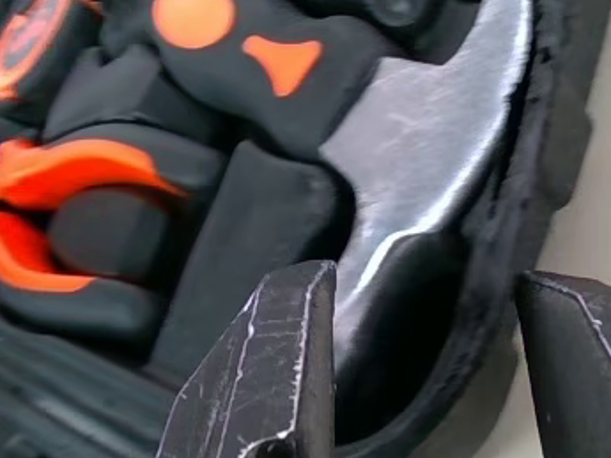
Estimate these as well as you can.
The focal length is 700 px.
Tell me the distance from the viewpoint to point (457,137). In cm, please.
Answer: Approximately 12.3 cm.
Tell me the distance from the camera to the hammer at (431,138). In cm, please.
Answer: Roughly 12.8 cm from the viewpoint.
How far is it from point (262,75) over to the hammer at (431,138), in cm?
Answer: Estimated: 5.3 cm.
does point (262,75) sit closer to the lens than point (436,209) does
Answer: No.
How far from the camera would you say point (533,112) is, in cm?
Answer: About 11.5 cm.
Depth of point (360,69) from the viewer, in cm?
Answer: Somewhere near 15.0 cm.
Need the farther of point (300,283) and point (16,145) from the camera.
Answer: Probably point (16,145).
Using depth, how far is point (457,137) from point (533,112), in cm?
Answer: Close to 1.4 cm.
